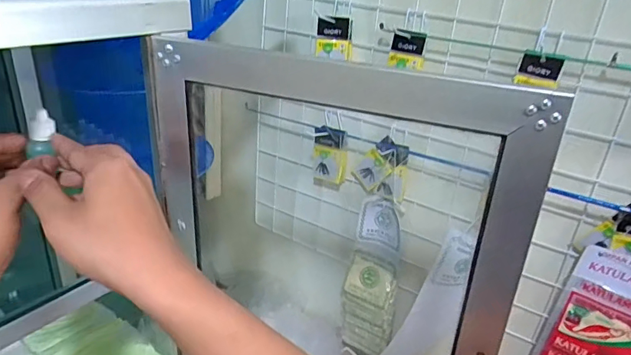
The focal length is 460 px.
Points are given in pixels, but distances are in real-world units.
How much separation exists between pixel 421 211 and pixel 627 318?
1.021ft

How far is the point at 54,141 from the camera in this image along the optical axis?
0.36 metres

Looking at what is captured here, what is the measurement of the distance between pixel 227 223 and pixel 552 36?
0.69 meters

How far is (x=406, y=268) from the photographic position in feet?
2.62

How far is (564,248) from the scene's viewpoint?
66.1cm

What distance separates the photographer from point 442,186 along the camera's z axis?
72.6 centimetres

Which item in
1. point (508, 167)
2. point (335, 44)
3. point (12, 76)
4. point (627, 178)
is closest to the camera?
point (508, 167)

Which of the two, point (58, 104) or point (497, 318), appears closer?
point (497, 318)

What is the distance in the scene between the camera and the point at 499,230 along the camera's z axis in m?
0.30

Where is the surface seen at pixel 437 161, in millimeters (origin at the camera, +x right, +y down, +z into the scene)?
(189, -24, 712)

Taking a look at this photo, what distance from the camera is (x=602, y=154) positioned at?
59.6 centimetres

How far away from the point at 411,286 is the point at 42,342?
1.837 feet

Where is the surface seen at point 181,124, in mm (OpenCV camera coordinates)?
(-108, -43, 372)

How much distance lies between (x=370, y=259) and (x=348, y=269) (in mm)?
52

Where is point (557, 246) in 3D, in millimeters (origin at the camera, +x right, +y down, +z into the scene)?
(351, 100, 668)

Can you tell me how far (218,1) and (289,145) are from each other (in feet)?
1.22

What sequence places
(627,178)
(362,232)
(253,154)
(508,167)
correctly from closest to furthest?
(508,167)
(627,178)
(362,232)
(253,154)

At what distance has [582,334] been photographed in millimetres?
659

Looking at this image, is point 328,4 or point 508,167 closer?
point 508,167

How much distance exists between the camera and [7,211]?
307mm

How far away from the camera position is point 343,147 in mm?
793

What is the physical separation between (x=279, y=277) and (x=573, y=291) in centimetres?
53.8

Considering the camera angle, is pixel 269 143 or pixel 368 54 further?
pixel 269 143
